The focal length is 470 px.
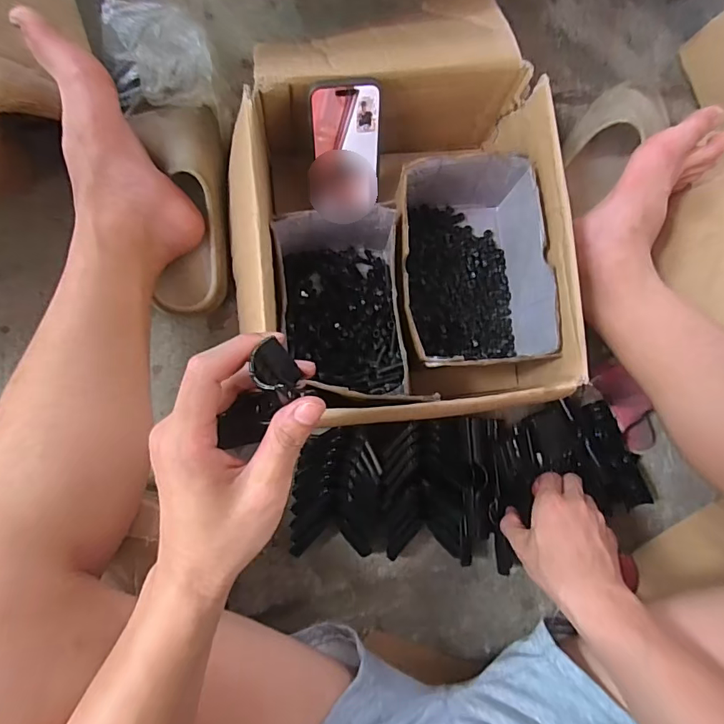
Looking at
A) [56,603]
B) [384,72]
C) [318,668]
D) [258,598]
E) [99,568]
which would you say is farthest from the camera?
[258,598]

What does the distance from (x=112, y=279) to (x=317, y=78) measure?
26.6 centimetres

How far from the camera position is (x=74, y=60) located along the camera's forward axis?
0.394m

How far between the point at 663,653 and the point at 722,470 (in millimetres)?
162

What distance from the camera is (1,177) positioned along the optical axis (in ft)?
1.674

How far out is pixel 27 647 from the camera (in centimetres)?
28.3

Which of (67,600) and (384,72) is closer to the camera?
(67,600)

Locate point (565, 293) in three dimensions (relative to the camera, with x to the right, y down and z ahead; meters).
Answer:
(0.199, -0.067, 0.455)

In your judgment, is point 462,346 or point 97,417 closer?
point 97,417

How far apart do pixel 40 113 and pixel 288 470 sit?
45.2 centimetres

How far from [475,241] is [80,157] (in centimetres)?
41.7

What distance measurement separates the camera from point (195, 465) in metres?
0.239

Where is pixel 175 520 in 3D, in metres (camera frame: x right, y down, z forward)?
(-0.100, 0.086, 0.252)

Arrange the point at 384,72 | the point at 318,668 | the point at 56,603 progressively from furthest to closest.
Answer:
the point at 384,72 → the point at 318,668 → the point at 56,603

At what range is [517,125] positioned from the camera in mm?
518

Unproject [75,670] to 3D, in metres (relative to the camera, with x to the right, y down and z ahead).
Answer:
(-0.178, 0.192, 0.291)

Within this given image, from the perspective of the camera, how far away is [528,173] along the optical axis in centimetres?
48.2

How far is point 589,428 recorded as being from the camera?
21.57 inches

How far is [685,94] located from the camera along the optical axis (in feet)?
2.077

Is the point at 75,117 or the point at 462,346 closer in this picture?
the point at 75,117

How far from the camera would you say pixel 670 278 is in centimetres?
52.0

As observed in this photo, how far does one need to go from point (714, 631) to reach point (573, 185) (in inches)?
18.57

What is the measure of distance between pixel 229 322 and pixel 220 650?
32.9 centimetres
